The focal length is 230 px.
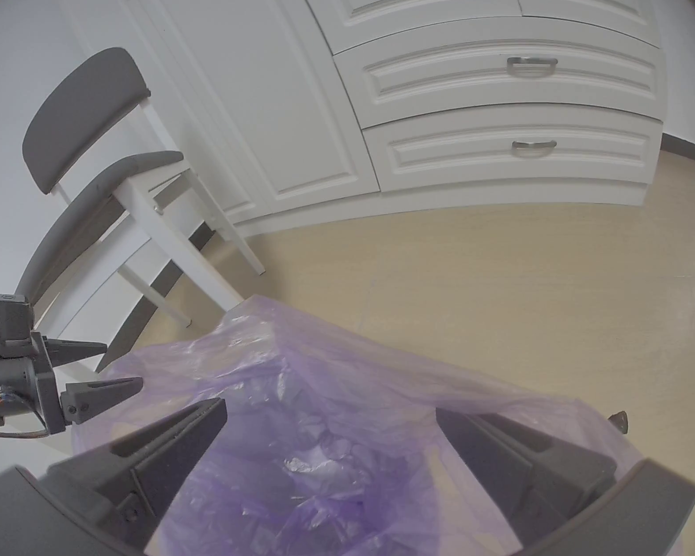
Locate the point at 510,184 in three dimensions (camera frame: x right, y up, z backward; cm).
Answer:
(42.3, 24.1, -50.3)

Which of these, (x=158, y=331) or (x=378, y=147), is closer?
(x=378, y=147)

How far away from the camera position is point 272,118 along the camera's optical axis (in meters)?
0.517

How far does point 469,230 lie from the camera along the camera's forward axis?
0.536 metres

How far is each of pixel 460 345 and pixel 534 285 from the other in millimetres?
199

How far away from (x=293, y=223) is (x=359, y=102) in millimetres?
487

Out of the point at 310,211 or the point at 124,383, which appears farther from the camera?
the point at 310,211

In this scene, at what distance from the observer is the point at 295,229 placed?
0.834m

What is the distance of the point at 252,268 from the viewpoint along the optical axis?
0.756 m

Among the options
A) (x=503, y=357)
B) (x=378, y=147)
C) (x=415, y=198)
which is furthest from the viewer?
(x=415, y=198)

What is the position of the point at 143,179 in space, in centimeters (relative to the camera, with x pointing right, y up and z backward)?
(-23.9, 12.1, -19.7)

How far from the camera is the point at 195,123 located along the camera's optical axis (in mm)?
546

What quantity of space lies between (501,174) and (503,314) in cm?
35.5

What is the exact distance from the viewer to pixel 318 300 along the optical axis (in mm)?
549

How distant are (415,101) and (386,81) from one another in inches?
2.88

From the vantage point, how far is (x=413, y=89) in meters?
0.398

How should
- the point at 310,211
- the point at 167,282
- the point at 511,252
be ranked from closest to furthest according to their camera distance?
the point at 511,252
the point at 310,211
the point at 167,282

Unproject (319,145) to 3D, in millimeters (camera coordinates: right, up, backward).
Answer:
(-68, 355, -558)

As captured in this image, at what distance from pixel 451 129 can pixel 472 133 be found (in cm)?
4.8

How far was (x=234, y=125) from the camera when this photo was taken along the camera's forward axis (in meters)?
0.546

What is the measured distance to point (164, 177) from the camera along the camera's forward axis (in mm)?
275

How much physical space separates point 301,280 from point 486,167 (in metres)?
0.562

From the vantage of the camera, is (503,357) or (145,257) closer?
(503,357)
